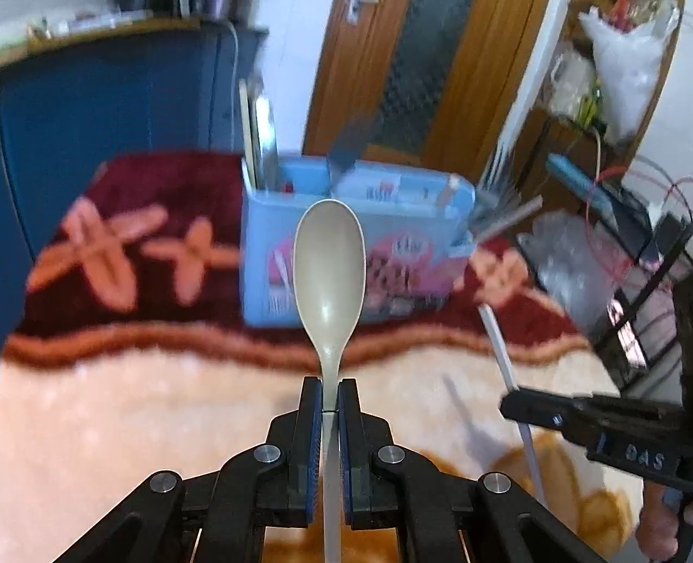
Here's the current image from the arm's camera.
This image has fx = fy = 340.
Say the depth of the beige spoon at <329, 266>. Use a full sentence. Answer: The z-distance from the camera to the beige spoon at <329, 266> is 12.8 cm.
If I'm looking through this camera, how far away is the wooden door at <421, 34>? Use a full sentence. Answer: The wooden door at <421, 34> appears at a camera distance of 109.4 cm.
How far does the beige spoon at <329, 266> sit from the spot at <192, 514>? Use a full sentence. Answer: The beige spoon at <329, 266> lies at a distance from the spot at <192, 514> of about 9.5 cm.
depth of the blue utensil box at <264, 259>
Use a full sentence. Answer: From the viewpoint of this photo, the blue utensil box at <264, 259> is 21.2 cm away.
